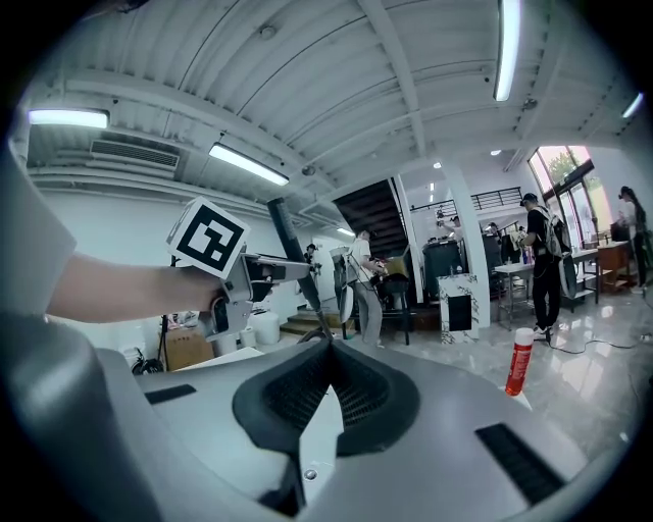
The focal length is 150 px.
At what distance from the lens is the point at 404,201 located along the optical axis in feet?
14.30

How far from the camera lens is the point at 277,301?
510.5cm

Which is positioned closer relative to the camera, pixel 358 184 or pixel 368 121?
pixel 368 121

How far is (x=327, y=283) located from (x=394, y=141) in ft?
20.39

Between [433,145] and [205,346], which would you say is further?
[433,145]

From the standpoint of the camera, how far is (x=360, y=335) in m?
3.67

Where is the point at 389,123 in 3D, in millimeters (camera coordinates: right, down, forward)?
(1157, -2529, 2318)

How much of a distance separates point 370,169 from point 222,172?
396.9cm

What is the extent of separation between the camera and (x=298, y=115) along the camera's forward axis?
231.1 centimetres

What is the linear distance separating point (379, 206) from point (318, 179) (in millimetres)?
2413

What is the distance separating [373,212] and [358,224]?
78.6 cm

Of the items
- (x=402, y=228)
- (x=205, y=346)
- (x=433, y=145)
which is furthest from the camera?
(x=402, y=228)

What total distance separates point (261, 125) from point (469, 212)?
4742mm

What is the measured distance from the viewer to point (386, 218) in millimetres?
5572

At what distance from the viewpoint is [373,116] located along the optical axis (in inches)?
96.38

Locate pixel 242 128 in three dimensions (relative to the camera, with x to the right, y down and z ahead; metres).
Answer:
(-1.556, -2.291, 2.107)

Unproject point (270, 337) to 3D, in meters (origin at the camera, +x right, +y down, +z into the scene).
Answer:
(-1.521, 2.165, 3.665)

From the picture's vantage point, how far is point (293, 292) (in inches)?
226.35

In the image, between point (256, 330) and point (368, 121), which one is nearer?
point (368, 121)

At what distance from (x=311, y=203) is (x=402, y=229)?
3.66 metres

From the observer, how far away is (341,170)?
418.2 centimetres

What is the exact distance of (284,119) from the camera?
234.4 cm

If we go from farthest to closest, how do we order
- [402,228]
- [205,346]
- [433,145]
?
[402,228], [433,145], [205,346]
